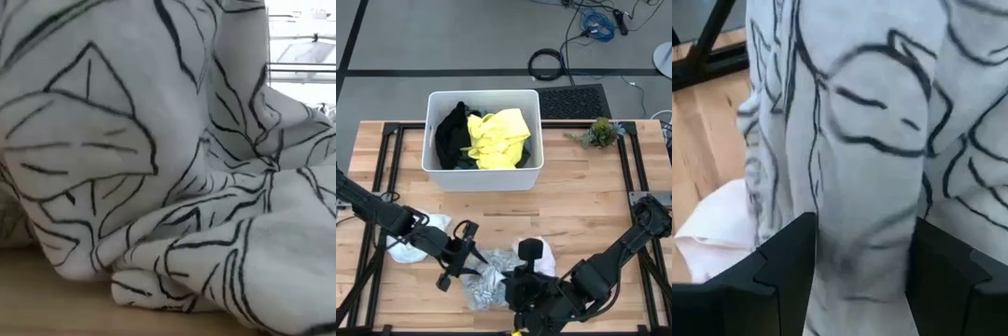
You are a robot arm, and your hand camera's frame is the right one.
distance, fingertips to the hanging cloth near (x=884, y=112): 5 centimetres
